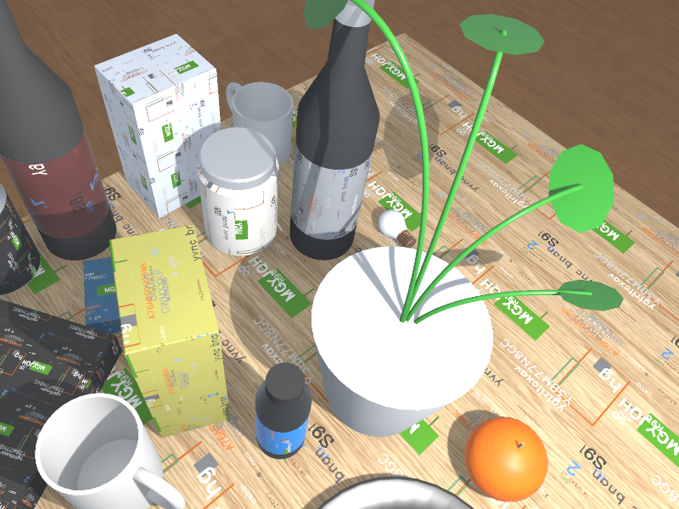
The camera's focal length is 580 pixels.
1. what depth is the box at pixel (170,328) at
398 mm
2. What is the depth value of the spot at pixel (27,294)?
597 mm
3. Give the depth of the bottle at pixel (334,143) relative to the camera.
513 mm
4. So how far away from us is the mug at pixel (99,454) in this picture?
512 mm
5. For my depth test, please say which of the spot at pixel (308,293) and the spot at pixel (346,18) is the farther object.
The spot at pixel (308,293)
